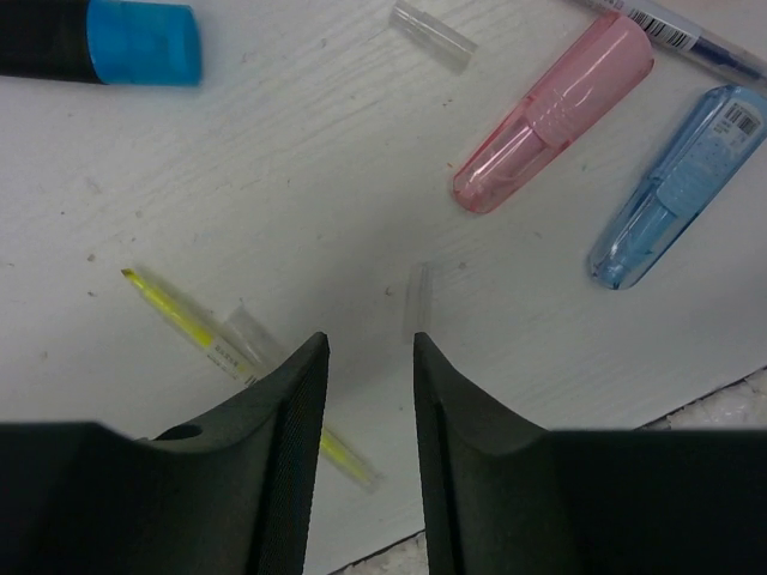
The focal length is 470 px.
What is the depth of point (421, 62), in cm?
17.5
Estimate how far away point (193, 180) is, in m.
0.184
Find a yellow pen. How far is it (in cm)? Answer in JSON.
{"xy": [198, 330], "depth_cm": 19.7}
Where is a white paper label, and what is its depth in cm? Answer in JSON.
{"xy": [666, 29], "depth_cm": 16.8}
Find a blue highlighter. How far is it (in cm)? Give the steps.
Pixel: (725, 128)
Edge pixels: (652, 168), (704, 207)
Size in pixels = √((704 − 652)² + (207 − 168)²) = 65 px
True size ≈ 2.5 cm
Depth = focal length × true size / size in pixels = 470 × 2.5 / 65 = 18.1 cm
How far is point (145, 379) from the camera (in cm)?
20.5
